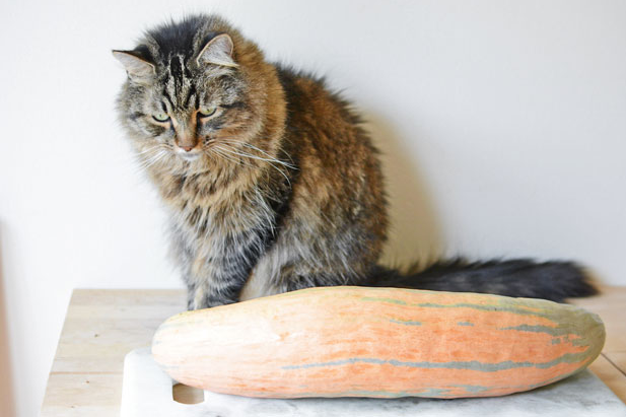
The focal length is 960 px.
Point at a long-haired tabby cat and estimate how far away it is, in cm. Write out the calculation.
Position in the image: (276, 178)
Endpoints: (114, 52), (580, 295)
Apparent size = √((580 − 114)² + (295 − 52)²) = 526 px
Physical size ≈ 63.4 cm
Depth = focal length × physical size ÷ apparent size = 960 × 63.4 ÷ 526 = 115.7 cm
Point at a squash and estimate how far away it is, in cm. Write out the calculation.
Position in the image: (377, 344)
Endpoints: (152, 347), (603, 341)
Apparent size = √((603 − 152)² + (347 − 341)²) = 451 px
Physical size ≈ 45.5 cm
Depth = focal length × physical size ÷ apparent size = 960 × 45.5 ÷ 451 = 96.9 cm
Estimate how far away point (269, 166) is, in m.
1.15
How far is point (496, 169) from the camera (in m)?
1.34
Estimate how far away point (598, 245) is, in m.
1.38
